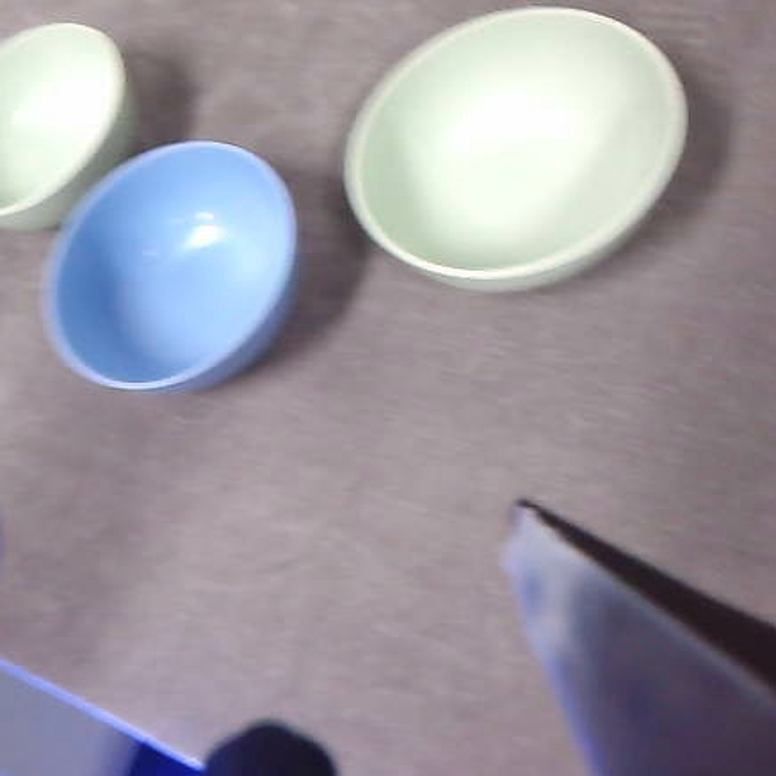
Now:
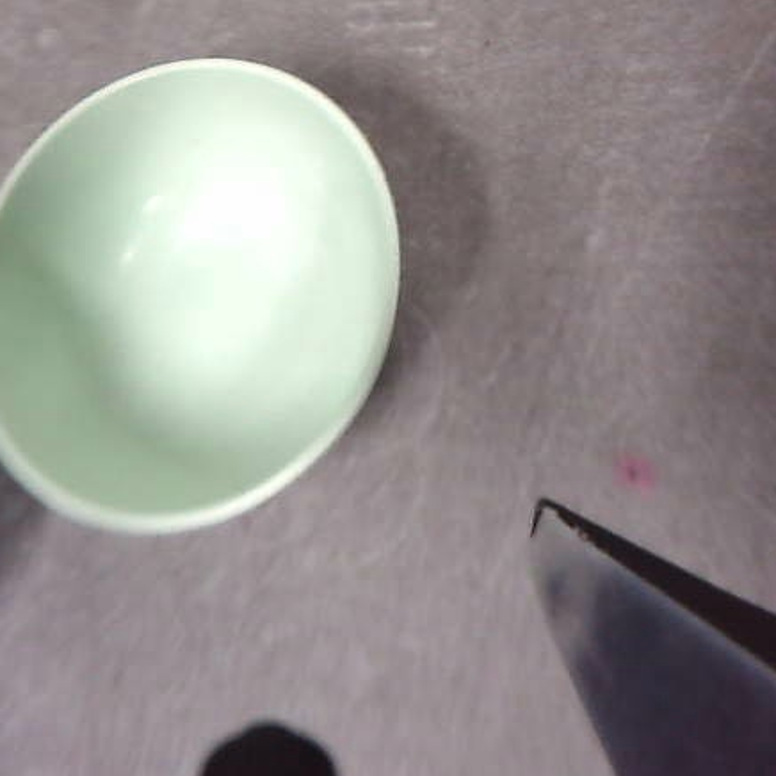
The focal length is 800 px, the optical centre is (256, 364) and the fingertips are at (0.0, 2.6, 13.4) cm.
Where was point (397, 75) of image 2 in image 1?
[676, 55]
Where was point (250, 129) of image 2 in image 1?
[574, 61]
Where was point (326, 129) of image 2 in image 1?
[640, 58]
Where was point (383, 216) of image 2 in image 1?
[670, 122]
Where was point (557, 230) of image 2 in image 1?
out of view
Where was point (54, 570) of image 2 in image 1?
[350, 347]
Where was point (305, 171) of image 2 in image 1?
[608, 94]
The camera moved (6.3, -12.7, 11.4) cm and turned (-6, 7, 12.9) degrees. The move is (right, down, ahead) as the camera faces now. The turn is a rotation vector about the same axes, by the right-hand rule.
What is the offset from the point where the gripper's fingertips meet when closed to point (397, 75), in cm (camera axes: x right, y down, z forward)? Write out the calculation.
Match in image 1: (676, 55)
Lens distortion: small
Corrected for the turn = (676, 55) rotated by (6, -7, -12.9) degrees = (490, -104)
Shift in y = -104 - 75 = -179 px
Pixels from centre = -104 - 364 = -468 px
Depth = (focal length × move down - pixels from centre × move ahead) / shift = (800 × (-12.7) - (-468) × 11.4) / (-179) = (-10160 - (-5335.2)) / (-179) = -4824.8 / (-179) = 27.0 cm
Right of the camera = (x - centre x) × depth / focal length = (397 - 256) × 27.0 / 800 = 4.8 cm
Down from the camera = (y - centre y) × depth / focal length = (75 - 364) × 27.0 / 800 = -9.8 cm
From the fingertips = (right, down, depth) - fingertips = (4.8, -9.8, 27.0) - (0.0, 2.6, 13.4) = (4.8, -12.4, 13.6) cm
Between the fingers? no
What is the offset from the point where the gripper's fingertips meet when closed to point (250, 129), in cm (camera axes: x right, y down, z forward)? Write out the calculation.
Match in image 1: (574, 61)
Lens distortion: small
Corrected for the turn = (574, 61) rotated by (6, -7, -12.9) degrees = (394, -80)
Shift in y = -80 - 129 = -209 px
Pixels from centre = -80 - 364 = -444 px
Depth = (focal length × move down - pixels from centre × move ahead) / shift = (800 × (-12.7) - (-444) × 11.4) / (-209) = (-10160 - (-5061.6)) / (-209) = -5098.4 / (-209) = 24.4 cm
Right of the camera = (x - centre x) × depth / focal length = (250 - 256) × 24.4 / 800 = -0.2 cm
Down from the camera = (y - centre y) × depth / focal length = (129 - 364) × 24.4 / 800 = -7.2 cm
From the fingertips = (right, down, depth) - fingertips = (-0.2, -7.2, 24.4) - (0.0, 2.6, 13.4) = (-0.2, -9.8, 11.0) cm
Between the fingers? no
